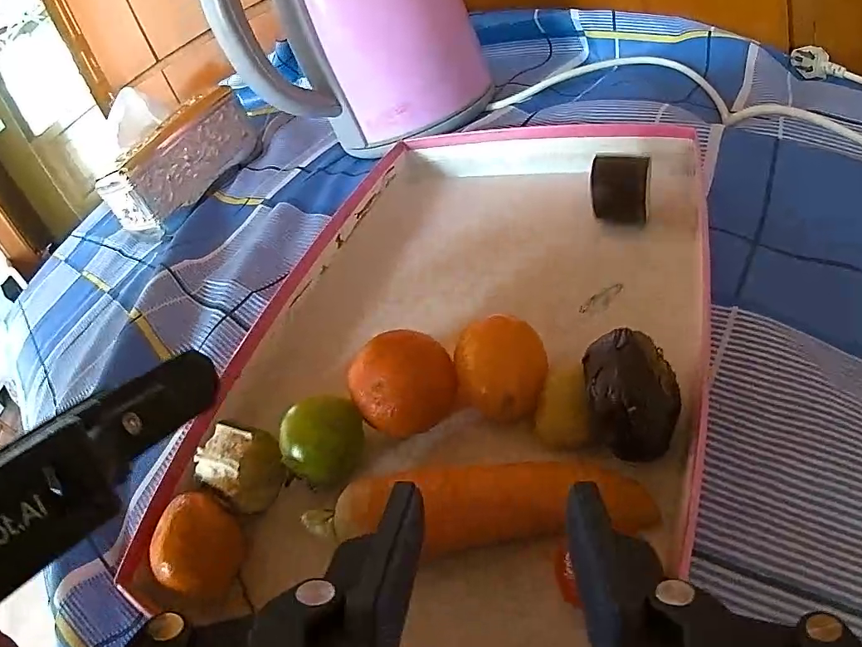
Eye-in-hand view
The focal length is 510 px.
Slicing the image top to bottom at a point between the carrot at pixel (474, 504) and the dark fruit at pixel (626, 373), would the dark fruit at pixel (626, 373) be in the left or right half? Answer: right
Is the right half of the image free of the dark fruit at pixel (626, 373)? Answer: no
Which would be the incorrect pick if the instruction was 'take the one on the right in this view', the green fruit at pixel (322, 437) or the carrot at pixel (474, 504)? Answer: the green fruit
